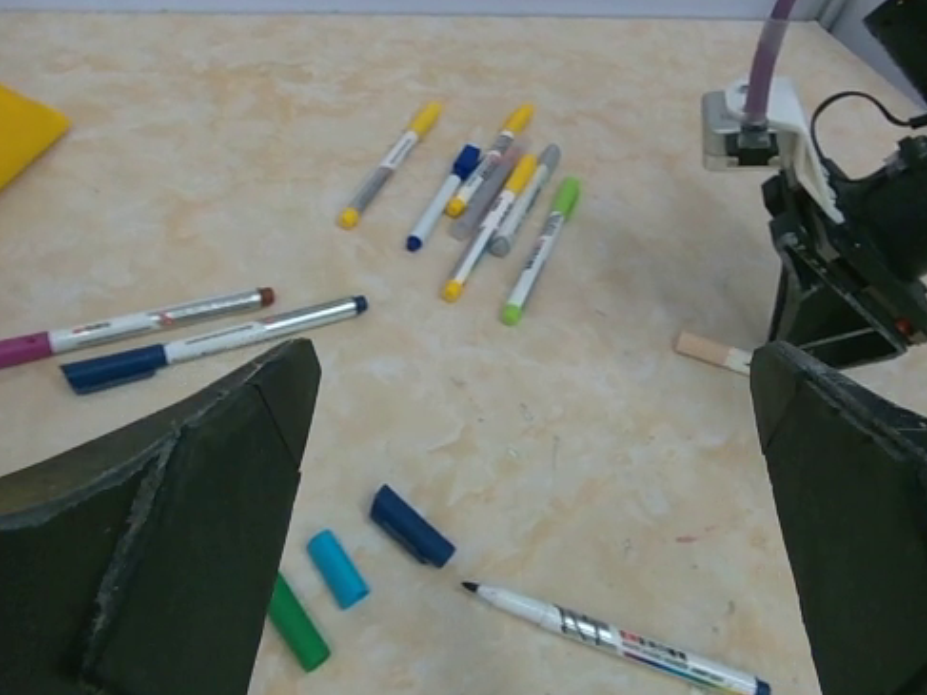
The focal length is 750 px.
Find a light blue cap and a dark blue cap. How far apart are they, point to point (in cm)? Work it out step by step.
Light blue cap: pixel (337, 570), depth ≈ 29.3 cm
Dark blue cap: pixel (393, 513), depth ≈ 31.5 cm
Gap across the image ≈ 2.4 cm
Depth gap = 31.5 - 29.3 = 2.2 cm
Straight-line distance = √(gap across the image² + depth gap²) = √(2.4² + 2.2²) = 3.3 cm
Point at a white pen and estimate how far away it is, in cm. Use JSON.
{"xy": [476, 246], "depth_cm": 44.2}
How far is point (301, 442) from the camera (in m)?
0.140
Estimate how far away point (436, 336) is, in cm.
40.1
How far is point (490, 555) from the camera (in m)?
0.324
